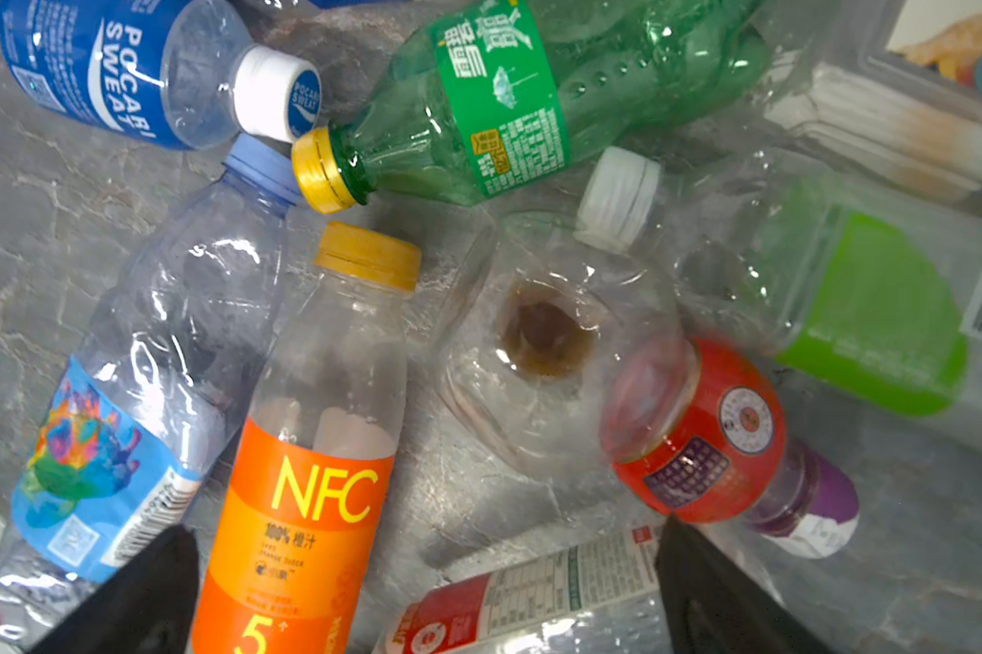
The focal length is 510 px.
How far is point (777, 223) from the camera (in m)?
0.148
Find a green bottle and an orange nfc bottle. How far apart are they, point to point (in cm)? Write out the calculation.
Green bottle: pixel (613, 48), depth ≈ 15.5 cm
Orange nfc bottle: pixel (320, 436), depth ≈ 17.2 cm
Gap in the image plane ≈ 14.8 cm
Depth gap = 17.2 - 15.5 = 1.7 cm
Total distance = sqrt(gap in the image plane^2 + depth gap^2) = sqrt(14.8^2 + 1.7^2) = 14.9 cm
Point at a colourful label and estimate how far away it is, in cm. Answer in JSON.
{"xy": [108, 486], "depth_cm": 18.1}
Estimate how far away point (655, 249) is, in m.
0.166
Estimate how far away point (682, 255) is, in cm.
16.3
